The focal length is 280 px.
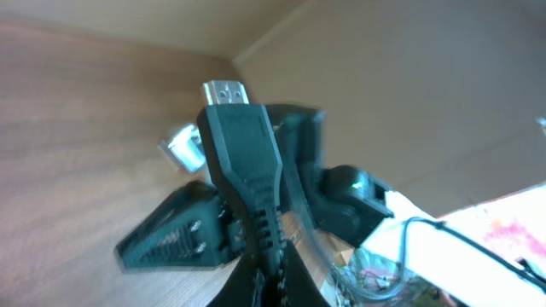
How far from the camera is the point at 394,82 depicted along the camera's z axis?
2.608 feet

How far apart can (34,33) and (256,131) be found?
0.563 metres

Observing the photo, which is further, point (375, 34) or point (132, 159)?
point (375, 34)

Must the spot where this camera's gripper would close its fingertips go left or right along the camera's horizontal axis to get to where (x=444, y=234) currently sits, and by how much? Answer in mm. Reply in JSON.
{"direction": "right", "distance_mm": 180}

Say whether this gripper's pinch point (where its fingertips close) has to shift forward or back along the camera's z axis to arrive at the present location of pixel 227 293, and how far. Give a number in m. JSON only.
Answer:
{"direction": "back", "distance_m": 0.037}

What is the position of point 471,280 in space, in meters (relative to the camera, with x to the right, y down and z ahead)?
(0.199, 0.128, 0.275)

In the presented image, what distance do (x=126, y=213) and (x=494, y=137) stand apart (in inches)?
34.76

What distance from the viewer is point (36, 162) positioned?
37.9 cm

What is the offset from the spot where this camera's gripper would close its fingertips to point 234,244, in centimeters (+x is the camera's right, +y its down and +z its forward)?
(-3.5, 4.8, 15.5)

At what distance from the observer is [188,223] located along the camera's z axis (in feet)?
0.772

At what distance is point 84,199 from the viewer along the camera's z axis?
16.03 inches

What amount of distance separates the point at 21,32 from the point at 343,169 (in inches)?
21.47

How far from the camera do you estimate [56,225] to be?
365 millimetres

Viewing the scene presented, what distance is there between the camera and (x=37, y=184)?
36.8 centimetres

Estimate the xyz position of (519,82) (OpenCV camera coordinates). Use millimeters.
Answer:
(614, -180, 685)

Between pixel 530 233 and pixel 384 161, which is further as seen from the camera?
pixel 530 233

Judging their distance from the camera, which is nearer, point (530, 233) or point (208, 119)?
point (208, 119)

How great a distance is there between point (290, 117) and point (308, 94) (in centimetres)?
66.5

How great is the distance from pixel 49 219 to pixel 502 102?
977mm

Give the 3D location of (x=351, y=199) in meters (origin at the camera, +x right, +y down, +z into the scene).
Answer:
(0.078, 0.044, 0.274)

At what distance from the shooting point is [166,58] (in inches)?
27.57

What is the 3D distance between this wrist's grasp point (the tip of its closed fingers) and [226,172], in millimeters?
31

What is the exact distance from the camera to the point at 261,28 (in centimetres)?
88.7

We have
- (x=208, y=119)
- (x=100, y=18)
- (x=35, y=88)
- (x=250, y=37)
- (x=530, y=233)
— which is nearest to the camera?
(x=208, y=119)

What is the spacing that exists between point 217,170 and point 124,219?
419 mm

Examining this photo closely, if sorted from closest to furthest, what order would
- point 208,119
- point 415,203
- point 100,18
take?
point 208,119 → point 100,18 → point 415,203

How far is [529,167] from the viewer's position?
2.330 feet
